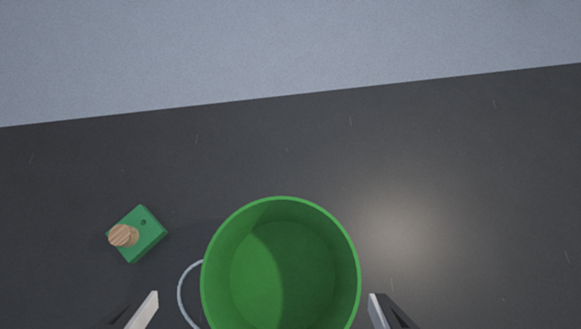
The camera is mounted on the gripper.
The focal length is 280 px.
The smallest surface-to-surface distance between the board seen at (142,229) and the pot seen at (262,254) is 10.5 cm.
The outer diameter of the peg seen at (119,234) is 3.0 cm.
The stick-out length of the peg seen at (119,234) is 2.5 cm.
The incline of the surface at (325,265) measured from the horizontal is 0°.
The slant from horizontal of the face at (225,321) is 88°.
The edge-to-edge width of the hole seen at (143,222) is 0.9 cm.
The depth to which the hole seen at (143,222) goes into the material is 0.5 cm.
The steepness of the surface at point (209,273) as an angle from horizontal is 89°.
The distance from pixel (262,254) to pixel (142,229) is 18.3 cm.
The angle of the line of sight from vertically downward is 21°.
